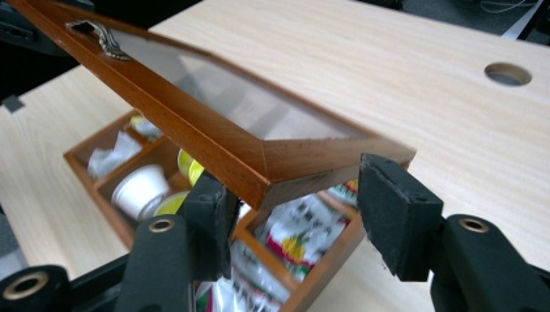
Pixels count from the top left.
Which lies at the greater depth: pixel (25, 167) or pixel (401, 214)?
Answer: Pixel (25, 167).
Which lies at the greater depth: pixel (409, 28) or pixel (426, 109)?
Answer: Pixel (409, 28).
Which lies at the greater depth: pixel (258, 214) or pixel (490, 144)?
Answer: Pixel (490, 144).
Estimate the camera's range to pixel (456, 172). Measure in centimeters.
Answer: 27.6 centimetres.
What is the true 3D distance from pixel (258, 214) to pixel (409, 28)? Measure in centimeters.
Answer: 40.3 centimetres.
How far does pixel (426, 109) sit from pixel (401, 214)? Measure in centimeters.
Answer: 30.6 centimetres.
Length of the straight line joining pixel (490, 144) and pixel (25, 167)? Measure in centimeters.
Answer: 53.0 centimetres.
